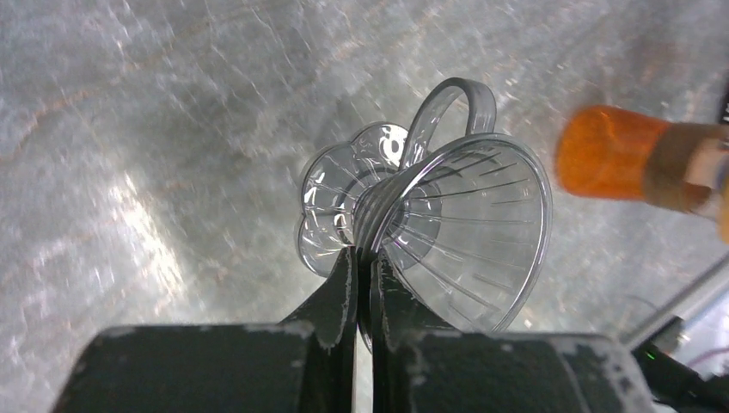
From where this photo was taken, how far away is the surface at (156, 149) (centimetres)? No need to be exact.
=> 20 centimetres
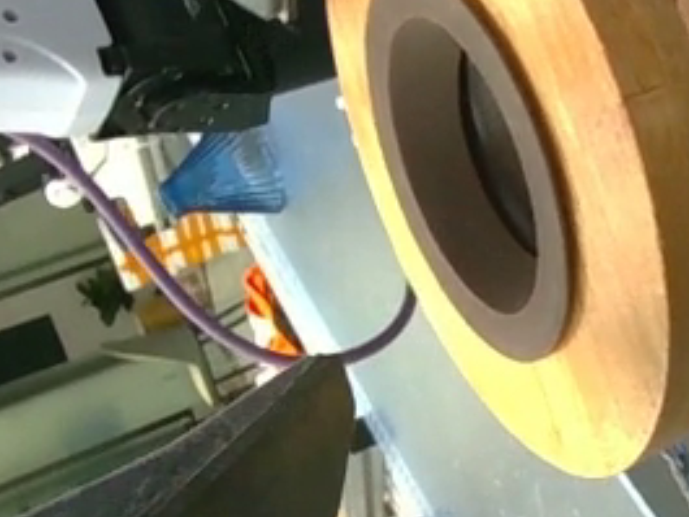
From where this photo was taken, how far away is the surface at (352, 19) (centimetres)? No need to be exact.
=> 19 centimetres
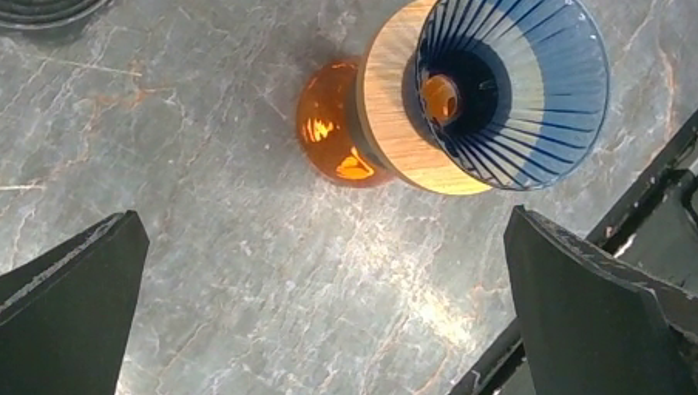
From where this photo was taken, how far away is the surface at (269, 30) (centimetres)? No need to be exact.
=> 44 centimetres
